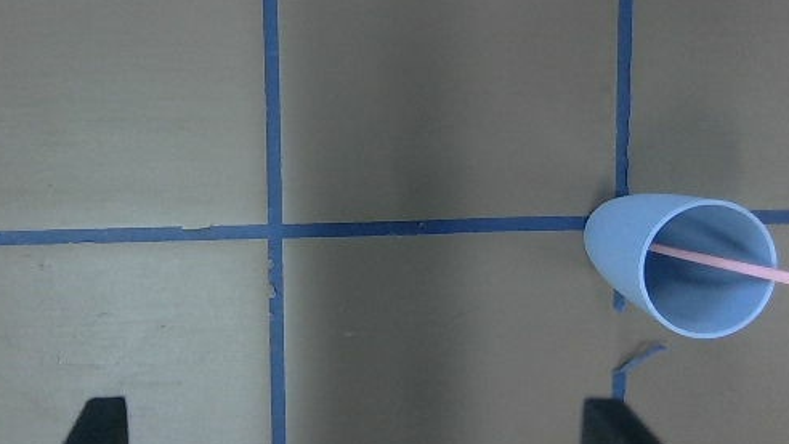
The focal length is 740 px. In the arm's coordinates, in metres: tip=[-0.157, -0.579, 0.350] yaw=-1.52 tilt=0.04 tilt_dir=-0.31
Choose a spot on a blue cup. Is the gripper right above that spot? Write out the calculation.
Blue cup: at (701, 302)
Spot straight below the gripper: (302, 198)
Offset right in the picture ≈ 0.241 m
Offset up in the picture ≈ -0.058 m
Picture right, in the arm's axes = (cos(yaw), sin(yaw)) = (cos(-1.52), sin(-1.52)) = (0.051, -0.999)
Picture up, in the arm's axes = (-sin(yaw), cos(yaw)) = (0.999, 0.051)
Move = offset right * picture right + offset up * picture up = 0.241 * (0.051, -0.999) + (-0.058) * (0.999, 0.051) = (-0.046, -0.244) m
Goal = tip + move = (-0.157, -0.579) + (-0.046, -0.244) = (-0.203, -0.823) m
Length of the move = sqrt((-0.046)^2 + (-0.244)^2) = 0.248 m
Lined up (within 0.02 m)? 0.248 >= 0.02, so no
